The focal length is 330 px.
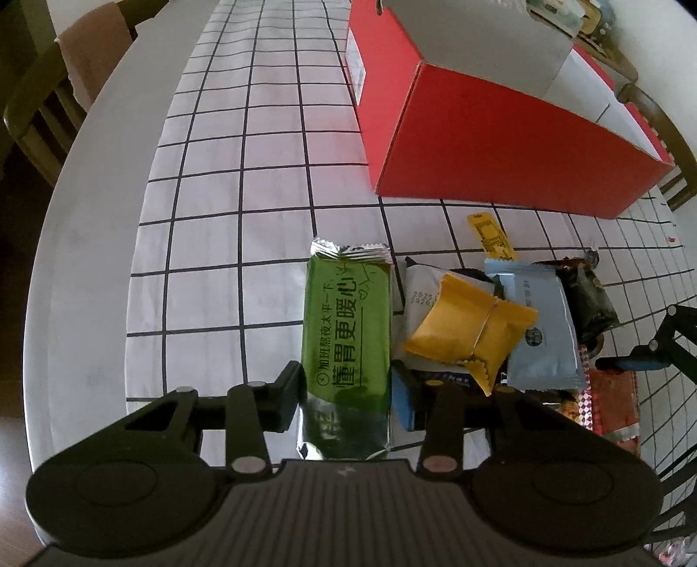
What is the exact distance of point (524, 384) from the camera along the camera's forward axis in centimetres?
14.6

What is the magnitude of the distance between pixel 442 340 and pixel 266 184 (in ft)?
0.495

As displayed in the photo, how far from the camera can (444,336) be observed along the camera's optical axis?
0.495ft

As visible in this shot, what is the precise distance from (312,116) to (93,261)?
203 millimetres

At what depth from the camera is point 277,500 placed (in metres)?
0.049

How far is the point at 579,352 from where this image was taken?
0.155 m

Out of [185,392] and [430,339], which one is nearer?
[185,392]

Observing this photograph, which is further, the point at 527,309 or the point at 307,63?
the point at 307,63

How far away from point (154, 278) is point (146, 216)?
0.161ft

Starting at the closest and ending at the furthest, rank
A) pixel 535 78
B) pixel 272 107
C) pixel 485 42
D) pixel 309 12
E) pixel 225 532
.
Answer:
pixel 225 532 < pixel 272 107 < pixel 485 42 < pixel 535 78 < pixel 309 12

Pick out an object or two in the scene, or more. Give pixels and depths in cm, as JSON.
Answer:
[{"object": "pale blue pack", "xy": [540, 336], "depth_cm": 15.5}, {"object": "red box", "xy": [501, 144], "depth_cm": 16.5}, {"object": "green pack", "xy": [349, 332], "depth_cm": 14.8}, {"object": "yellow pack", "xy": [471, 332], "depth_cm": 14.6}]

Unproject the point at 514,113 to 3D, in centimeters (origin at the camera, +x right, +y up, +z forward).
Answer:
(9.1, 9.5, 13.9)

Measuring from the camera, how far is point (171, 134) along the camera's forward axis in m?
0.219

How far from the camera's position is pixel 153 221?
0.620 ft

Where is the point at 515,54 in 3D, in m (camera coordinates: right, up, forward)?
(0.201, 0.279, 0.270)

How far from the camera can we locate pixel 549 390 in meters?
0.146

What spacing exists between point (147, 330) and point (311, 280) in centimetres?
10.2

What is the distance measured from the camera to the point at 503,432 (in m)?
0.069
